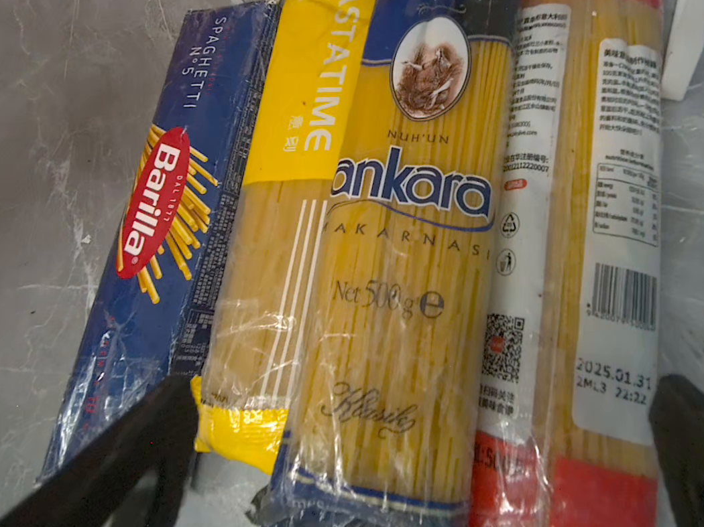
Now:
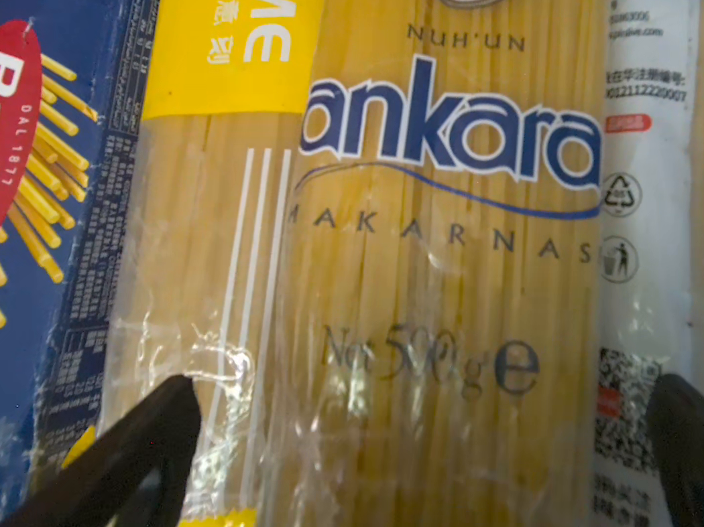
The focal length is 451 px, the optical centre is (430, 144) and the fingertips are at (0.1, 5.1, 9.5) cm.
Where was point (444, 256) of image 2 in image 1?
[398, 246]
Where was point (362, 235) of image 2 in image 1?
[358, 236]
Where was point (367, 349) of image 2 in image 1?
[356, 292]
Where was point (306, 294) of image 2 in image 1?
[328, 266]
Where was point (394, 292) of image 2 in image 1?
[372, 265]
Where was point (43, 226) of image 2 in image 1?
[183, 246]
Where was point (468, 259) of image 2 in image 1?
[411, 249]
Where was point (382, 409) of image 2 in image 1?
[362, 321]
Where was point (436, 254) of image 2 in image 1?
[394, 246]
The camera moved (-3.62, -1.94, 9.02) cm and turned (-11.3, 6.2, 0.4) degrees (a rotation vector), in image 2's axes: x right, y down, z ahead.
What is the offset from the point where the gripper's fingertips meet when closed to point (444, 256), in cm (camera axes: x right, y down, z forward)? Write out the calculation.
Same point in image 1: (398, 246)
Lens distortion: small
With the camera's turn undone = (398, 246) rotated by (11.3, -6.2, -0.4) degrees = (350, 156)
Shift in y = 156 - 256 = -100 px
Pixels from centre = 156 - 144 = 12 px
Depth = (focal length × move down - pixels from centre × move ahead) / shift = (451 × (-1.94) - 12 × 9.02) / (-100) = (-874.94 - 108.24) / (-100) = -983.18 / (-100) = 9.8 cm
Right of the camera = (x - centre x) × depth / focal length = (444 - 430) × 9.8 / 451 = 0.3 cm
Down from the camera = (y - centre y) × depth / focal length = (256 - 144) × 9.8 / 451 = 2.4 cm
Offset = (right, down, depth) - fingertips = (0.3, 2.4, 9.8) - (0.1, 5.1, 9.5) = (0.2, -2.7, 0.3) cm
Is that point where the fingertips would close? no
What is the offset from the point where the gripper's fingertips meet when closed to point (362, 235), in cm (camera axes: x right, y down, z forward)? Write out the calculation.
Same point in image 1: (358, 236)
Lens distortion: small
With the camera's turn undone = (358, 236) rotated by (11.3, -6.2, -0.4) degrees = (309, 147)
Shift in y = 147 - 235 = -88 px
Pixels from centre = 147 - 144 = 3 px
Depth = (focal length × move down - pixels from centre × move ahead) / shift = (451 × (-1.94) - 3 × 9.02) / (-88) = (-874.94 - 27.06) / (-88) = -902 / (-88) = 10.2 cm
Right of the camera ≈ -1.5 cm
Down from the camera ≈ 1.9 cm
Offset = (right, down, depth) - fingertips = (-1.5, 1.9, 10.2) - (0.1, 5.1, 9.5) = (-1.6, -3.2, 0.7) cm
Is that point where the fingertips would close? no
